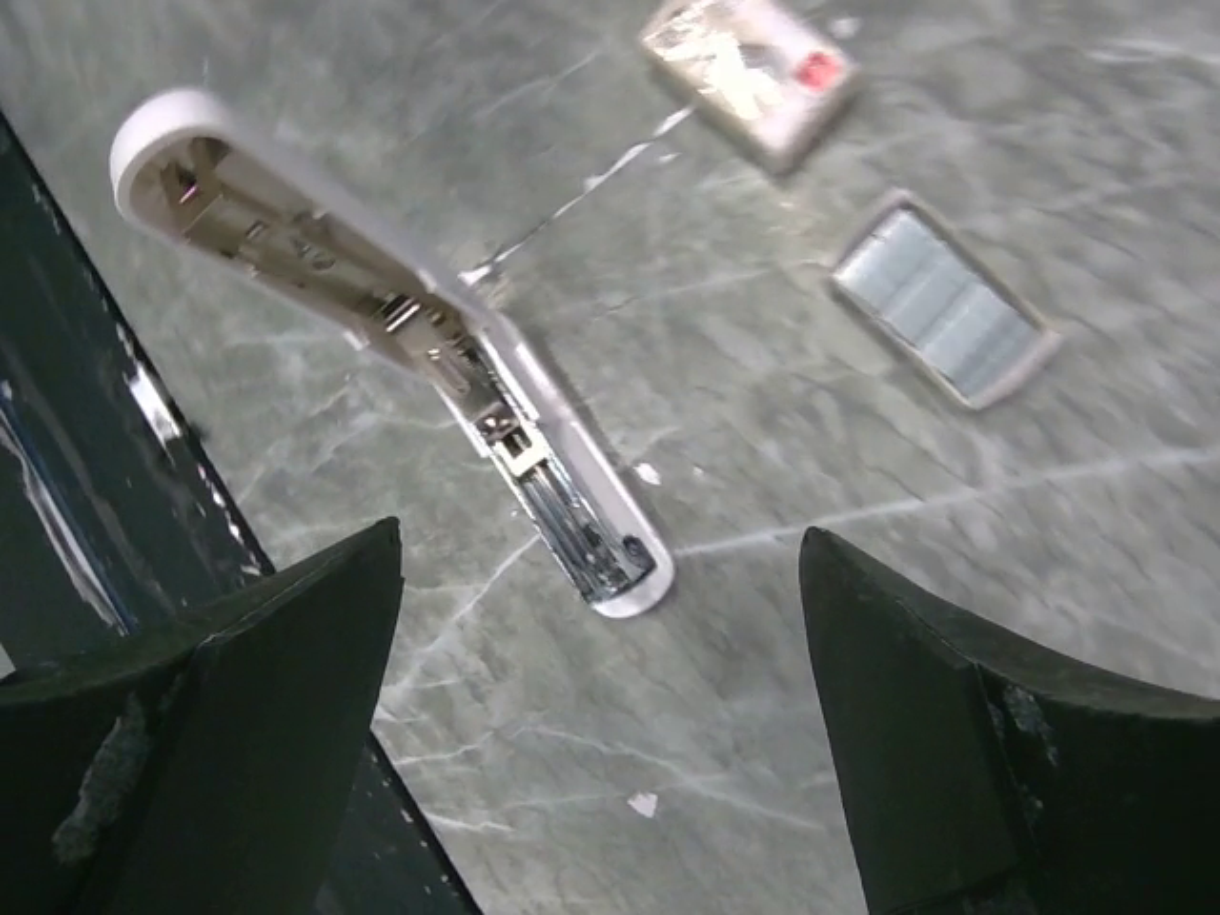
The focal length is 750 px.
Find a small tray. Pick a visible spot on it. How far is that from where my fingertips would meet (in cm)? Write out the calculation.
Where the fingertips would meet: pixel (597, 547), depth: about 14.9 cm
Small tray: pixel (904, 271), depth: about 20.3 cm
Forward = object depth - fingertip depth = 20.3 - 14.9 = 5.4 cm
Right of the fingertips: about 8.2 cm
Down from the fingertips: about -6.8 cm
Straight-line distance = sqrt(forward^2 + right^2 + down^2) = sqrt(5.4^2 + 8.2^2 + (-6.8)^2) = 11.9 cm
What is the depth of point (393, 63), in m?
0.247
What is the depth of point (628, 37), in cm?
22.9
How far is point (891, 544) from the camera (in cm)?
21.9
